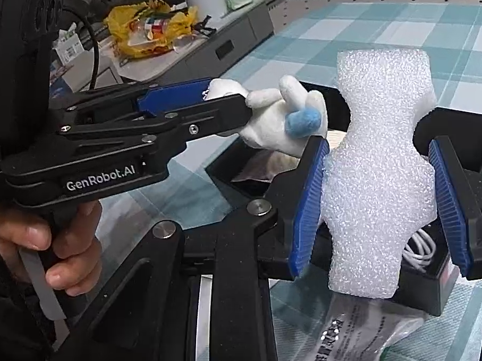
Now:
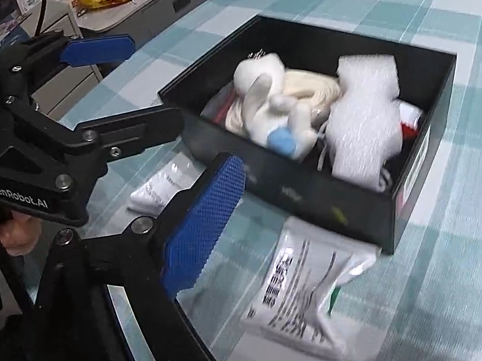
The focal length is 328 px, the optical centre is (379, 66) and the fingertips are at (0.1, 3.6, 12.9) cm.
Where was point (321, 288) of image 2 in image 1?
[370, 349]
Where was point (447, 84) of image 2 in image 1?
out of view
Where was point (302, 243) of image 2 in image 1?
[353, 308]
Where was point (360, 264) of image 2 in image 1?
[408, 327]
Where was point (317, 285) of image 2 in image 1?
[367, 347]
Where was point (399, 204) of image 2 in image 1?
[444, 276]
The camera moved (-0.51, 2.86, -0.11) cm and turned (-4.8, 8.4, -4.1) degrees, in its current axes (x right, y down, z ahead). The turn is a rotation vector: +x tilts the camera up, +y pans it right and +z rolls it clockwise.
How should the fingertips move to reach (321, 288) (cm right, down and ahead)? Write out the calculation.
Same point in image 1: (370, 349)
Lens distortion: too large to triangulate
Depth by eye ≈ 14.4 cm
Right of the camera ≈ -3.1 cm
Down from the camera ≈ 11.9 cm
Offset = (right, down, depth) - fingertips = (-3.1, 11.9, 14.4) - (0.1, 3.6, 12.9) = (-3.2, 8.3, 1.5) cm
Would closing now pinch that exact spot? no
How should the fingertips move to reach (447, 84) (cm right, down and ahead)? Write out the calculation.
Same point in image 1: out of view, so can't triangulate
Depth by eye ≈ 20.2 cm
Right of the camera = (x - centre x) · depth / focal length = (447 - 379) · 20.2 / 328 = 4.2 cm
Down from the camera = (y - centre y) · depth / focal length = (84 - 66) · 20.2 / 328 = 1.1 cm
Offset = (right, down, depth) - fingertips = (4.2, 1.1, 20.2) - (0.1, 3.6, 12.9) = (4.1, -2.5, 7.3) cm
Would closing now pinch that exact spot? no
